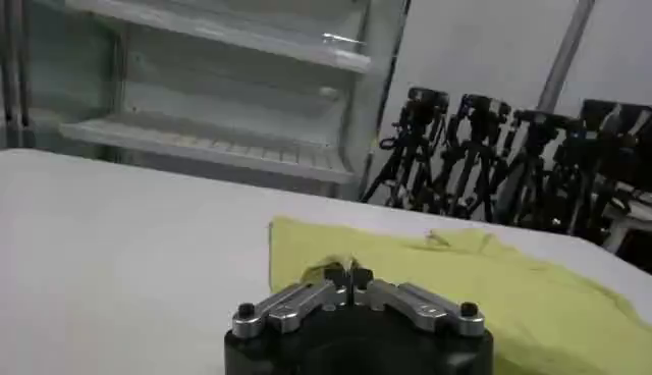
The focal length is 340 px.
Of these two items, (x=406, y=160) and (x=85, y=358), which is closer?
(x=85, y=358)

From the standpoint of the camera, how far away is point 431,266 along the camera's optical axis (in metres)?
0.48

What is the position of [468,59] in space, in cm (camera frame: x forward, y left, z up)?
(167.0, -70.4, 66.0)

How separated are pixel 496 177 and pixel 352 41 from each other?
34.95 inches

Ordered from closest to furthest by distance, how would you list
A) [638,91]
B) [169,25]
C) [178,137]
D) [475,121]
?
[169,25], [178,137], [475,121], [638,91]

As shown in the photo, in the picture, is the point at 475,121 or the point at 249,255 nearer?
the point at 249,255

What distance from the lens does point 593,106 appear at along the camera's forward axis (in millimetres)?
1763

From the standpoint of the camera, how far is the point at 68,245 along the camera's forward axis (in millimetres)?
355

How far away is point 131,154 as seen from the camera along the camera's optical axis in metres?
1.36

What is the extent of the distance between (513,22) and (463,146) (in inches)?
30.92

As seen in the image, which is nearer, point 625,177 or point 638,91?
point 625,177

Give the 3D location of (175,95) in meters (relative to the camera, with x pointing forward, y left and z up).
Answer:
(1.349, 0.610, 0.389)

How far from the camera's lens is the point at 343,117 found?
1.45m

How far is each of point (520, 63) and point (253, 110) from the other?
4.519ft

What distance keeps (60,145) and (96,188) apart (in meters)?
0.73

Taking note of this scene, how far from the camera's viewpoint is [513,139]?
5.048ft

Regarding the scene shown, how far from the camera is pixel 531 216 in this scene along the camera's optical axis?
137.6cm

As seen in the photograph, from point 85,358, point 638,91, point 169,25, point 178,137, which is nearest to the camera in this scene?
point 85,358

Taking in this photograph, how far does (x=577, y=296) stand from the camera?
0.49 metres

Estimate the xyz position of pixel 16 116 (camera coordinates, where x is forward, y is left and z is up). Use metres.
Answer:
(0.868, 0.806, 0.195)

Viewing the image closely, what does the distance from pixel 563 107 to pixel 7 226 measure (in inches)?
88.39

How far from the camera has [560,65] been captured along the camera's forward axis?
5.680 feet

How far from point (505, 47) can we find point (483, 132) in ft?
2.18
